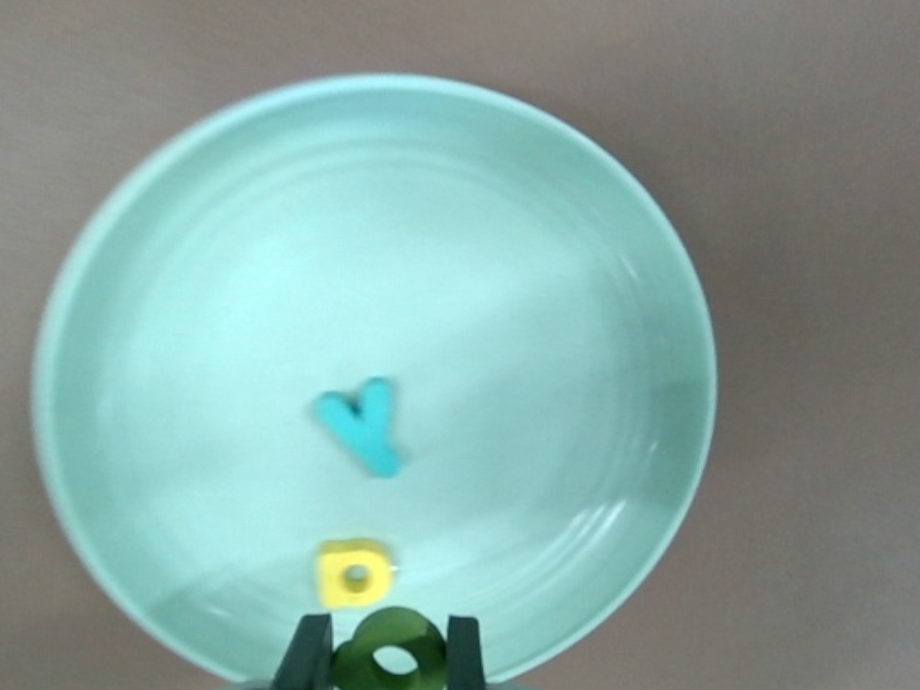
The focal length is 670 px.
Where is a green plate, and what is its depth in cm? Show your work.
Location: (398, 258)
Edges: (33, 380), (716, 375)
Apparent size = √((716 - 33)² + (380 - 375)²) = 683 px
Actual size ≈ 19.5 cm
Depth = focal length · actual size / apparent size = 670 · 19.5 / 683 = 19.1 cm
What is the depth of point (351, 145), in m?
0.181
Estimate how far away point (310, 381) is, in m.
0.212
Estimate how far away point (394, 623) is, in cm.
15.0
